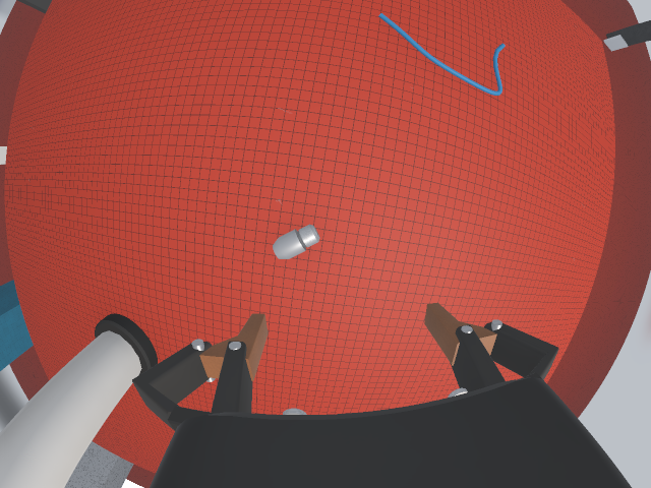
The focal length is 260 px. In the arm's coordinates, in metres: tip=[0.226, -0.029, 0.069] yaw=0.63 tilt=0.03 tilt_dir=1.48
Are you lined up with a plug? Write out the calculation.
Plug: pixel (295, 242)
Where the gripper would land: (332, 256)
Gap right in the picture ≈ -0.028 m
Gap up in the picture ≈ 0.018 m
Picture right, in the arm's axes = (cos(yaw), sin(yaw)) = (cos(0.63), sin(0.63)) = (0.808, 0.589)
Picture up, in the arm's axes = (-sin(yaw), cos(yaw)) = (-0.589, 0.808)
Move = gap right * picture right + gap up * picture up = -0.028 * (0.808, 0.589) + 0.018 * (-0.589, 0.808) = (-0.033, -0.002) m
Target = tip + move = (0.226, -0.029) + (-0.033, -0.002) = (0.193, -0.031) m
Length of the move = sqrt((-0.033)^2 + (-0.002)^2) = 0.033 m
Lined up (within 0.02 m)? 0.033 >= 0.02, so no
